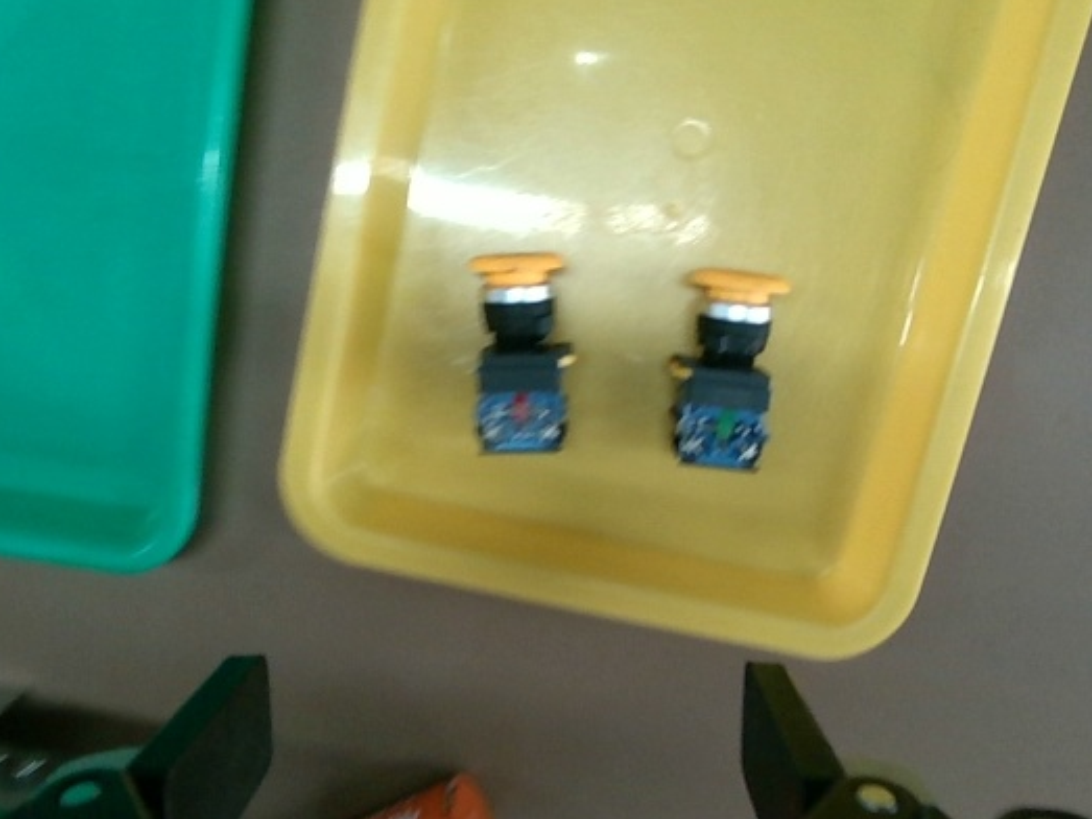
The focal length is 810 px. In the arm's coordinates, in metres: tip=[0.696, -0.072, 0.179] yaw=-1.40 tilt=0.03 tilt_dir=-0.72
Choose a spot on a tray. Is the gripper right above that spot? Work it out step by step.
Tray: at (980, 301)
Where the gripper would land: (529, 481)
Error right in the image: about 0.181 m
Error up in the image: about 0.076 m
Image right, in the arm's axes = (cos(yaw), sin(yaw)) = (cos(-1.40), sin(-1.40)) = (0.170, -0.985)
Image up, in the arm's axes = (-sin(yaw), cos(yaw)) = (0.985, 0.170)
Move = error right * image right + error up * image up = 0.181 * (0.170, -0.985) + 0.076 * (0.985, 0.170) = (0.106, -0.165) m
New position = tip + move = (0.696, -0.072) + (0.106, -0.165) = (0.802, -0.237) m
Length of the move = sqrt(0.106^2 + (-0.165)^2) = 0.196 m
Lined up (within 0.02 m)? 0.196 >= 0.02, so no
